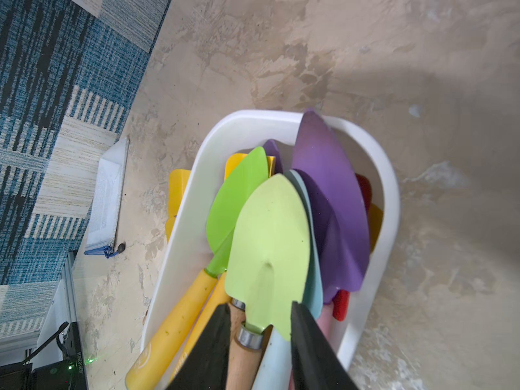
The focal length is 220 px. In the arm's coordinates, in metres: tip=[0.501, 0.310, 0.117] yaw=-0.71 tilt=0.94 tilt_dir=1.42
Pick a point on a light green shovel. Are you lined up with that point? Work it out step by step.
Light green shovel: at (271, 243)
Spot straight below the gripper: (316, 300)
Offset right in the image ≈ -0.021 m
Offset up in the image ≈ 0.033 m
Image right, in the arm's axes = (cos(yaw), sin(yaw)) = (cos(-0.71), sin(-0.71)) = (0.758, -0.652)
Image up, in the arm's axes = (-sin(yaw), cos(yaw)) = (0.652, 0.758)
Move = offset right · image right + offset up · image up = -0.021 · (0.758, -0.652) + 0.033 · (0.652, 0.758) = (0.006, 0.039) m
Target = tip + move = (0.501, 0.310) + (0.006, 0.039) = (0.507, 0.349) m
Distance to move = √(0.006² + 0.039²) = 0.039 m
Lined up (within 0.02 m)? 0.039 ≥ 0.02, so no
